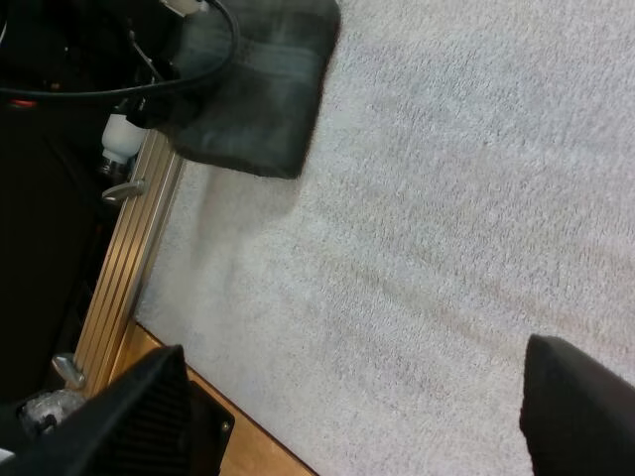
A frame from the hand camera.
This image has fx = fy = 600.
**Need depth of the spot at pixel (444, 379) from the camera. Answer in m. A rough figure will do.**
Approximately 0.40 meters.

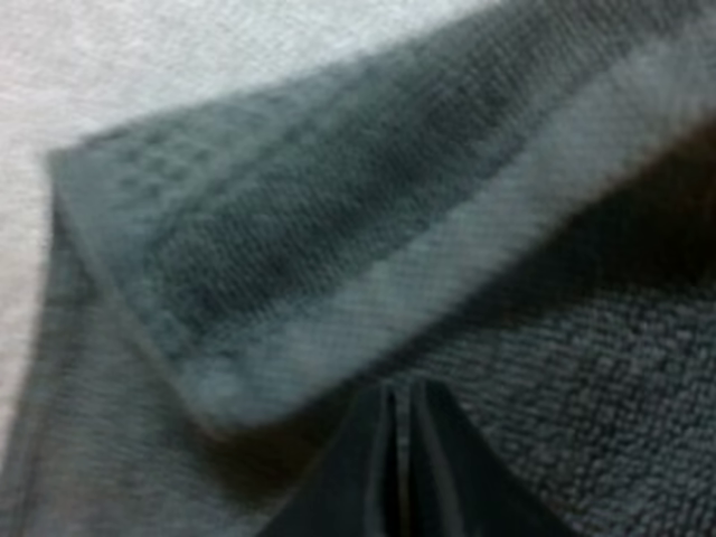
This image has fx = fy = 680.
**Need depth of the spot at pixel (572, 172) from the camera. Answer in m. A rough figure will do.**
Approximately 0.13 meters.

